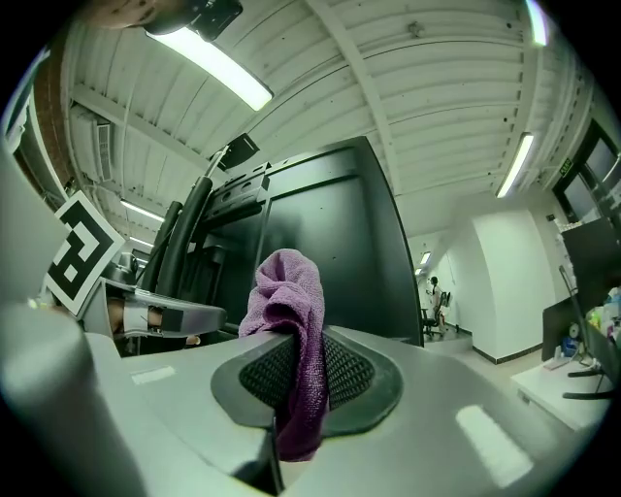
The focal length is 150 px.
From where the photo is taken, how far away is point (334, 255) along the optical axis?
24.2 centimetres

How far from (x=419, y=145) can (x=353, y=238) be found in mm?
2086

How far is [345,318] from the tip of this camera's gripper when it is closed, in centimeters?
11.3

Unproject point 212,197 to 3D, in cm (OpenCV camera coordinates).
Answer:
(-27.0, -15.2, 34.9)

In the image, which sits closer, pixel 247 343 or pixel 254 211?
pixel 247 343

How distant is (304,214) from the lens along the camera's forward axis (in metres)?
0.308

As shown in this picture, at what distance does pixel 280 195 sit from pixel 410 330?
0.393 meters

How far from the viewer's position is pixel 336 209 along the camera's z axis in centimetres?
28.1

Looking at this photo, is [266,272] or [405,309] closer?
[266,272]

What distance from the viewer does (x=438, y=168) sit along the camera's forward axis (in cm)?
155.1

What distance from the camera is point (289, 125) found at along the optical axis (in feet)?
4.181

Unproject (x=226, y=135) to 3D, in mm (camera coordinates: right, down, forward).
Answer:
(-960, -1349, 1299)

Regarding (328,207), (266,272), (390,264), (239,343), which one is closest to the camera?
(239,343)

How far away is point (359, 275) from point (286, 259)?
0.130 meters

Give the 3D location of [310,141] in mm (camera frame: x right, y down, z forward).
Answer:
(1, -1272, 1451)

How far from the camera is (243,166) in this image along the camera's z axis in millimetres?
1731

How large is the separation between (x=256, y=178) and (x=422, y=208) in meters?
3.028

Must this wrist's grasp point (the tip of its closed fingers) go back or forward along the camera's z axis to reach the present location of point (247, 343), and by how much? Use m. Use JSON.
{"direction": "back", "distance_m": 0.036}

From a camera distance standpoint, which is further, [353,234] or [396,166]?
[396,166]

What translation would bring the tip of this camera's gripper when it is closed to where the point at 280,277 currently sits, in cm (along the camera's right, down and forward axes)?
(-1.9, -3.1, 2.4)

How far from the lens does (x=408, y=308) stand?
0.179 metres

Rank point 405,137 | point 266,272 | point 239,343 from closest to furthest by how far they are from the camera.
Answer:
1. point 239,343
2. point 266,272
3. point 405,137

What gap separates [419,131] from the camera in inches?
45.34

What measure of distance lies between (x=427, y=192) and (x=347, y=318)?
109.10 inches

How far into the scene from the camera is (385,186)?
0.280 m

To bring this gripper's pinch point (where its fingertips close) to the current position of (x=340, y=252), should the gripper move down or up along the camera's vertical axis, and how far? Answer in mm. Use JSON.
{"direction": "up", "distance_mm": 52}

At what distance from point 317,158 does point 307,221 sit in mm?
233
